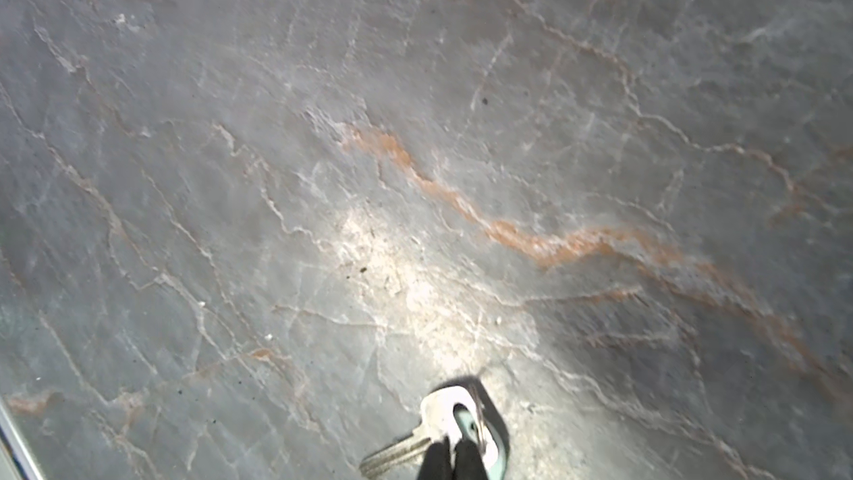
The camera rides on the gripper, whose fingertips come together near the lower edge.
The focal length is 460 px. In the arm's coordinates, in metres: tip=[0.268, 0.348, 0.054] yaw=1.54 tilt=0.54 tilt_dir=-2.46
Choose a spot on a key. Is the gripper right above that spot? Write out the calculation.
Key: at (440, 405)
Where the gripper would land: (498, 380)
Error right in the picture ≈ -0.018 m
Error up in the picture ≈ -0.011 m
Picture right, in the arm's axes = (cos(yaw), sin(yaw)) = (cos(1.54), sin(1.54)) = (0.031, 1.000)
Picture up, in the arm's axes = (-sin(yaw), cos(yaw)) = (-1.000, 0.031)
Move = error right × picture right + error up × picture up = -0.018 × (0.031, 1.000) + (-0.011) × (-1.000, 0.031) = (0.010, -0.018) m
Target = tip + move = (0.268, 0.348) + (0.010, -0.018) = (0.278, 0.330) m
Length of the move = √(0.010² + (-0.018)²) = 0.021 m
Lined up (within 0.02 m)? 0.021 ≥ 0.02, so no
